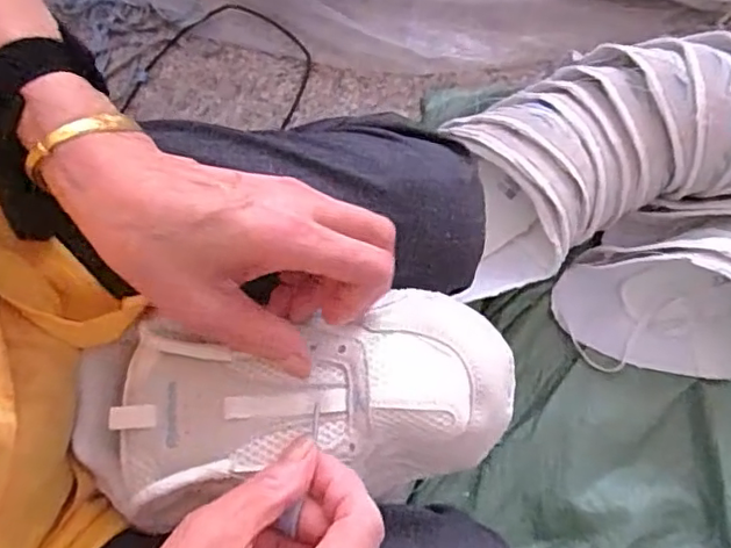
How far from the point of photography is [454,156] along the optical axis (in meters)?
0.398

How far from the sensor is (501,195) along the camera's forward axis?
2.270ft

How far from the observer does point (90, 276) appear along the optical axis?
355mm

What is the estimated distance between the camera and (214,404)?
1.075 feet

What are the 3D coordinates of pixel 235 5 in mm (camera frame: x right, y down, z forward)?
(-169, -352, 812)

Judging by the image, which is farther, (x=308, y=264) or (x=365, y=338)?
(x=365, y=338)

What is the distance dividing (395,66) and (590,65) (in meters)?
0.246

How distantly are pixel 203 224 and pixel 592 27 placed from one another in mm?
703

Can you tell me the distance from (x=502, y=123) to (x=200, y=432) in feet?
1.483

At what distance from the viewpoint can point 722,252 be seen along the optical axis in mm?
626

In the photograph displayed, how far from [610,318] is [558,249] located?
5.24 inches

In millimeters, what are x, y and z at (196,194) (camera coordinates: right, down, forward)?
(-72, -36, 280)

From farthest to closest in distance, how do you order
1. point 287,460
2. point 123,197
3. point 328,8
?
point 328,8
point 287,460
point 123,197

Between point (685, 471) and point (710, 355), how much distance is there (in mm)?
124

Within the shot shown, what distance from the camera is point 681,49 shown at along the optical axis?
0.624 meters

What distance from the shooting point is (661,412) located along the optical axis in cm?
71.6

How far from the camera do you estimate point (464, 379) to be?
32.7 centimetres

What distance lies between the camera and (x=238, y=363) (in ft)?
1.093

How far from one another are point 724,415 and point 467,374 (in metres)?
0.509

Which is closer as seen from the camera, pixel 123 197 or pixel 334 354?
pixel 123 197

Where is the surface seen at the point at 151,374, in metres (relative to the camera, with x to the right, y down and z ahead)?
(-0.106, 0.047, 0.333)

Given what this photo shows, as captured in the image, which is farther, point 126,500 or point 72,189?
point 126,500

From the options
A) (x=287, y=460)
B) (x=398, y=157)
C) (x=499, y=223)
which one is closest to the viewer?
(x=287, y=460)
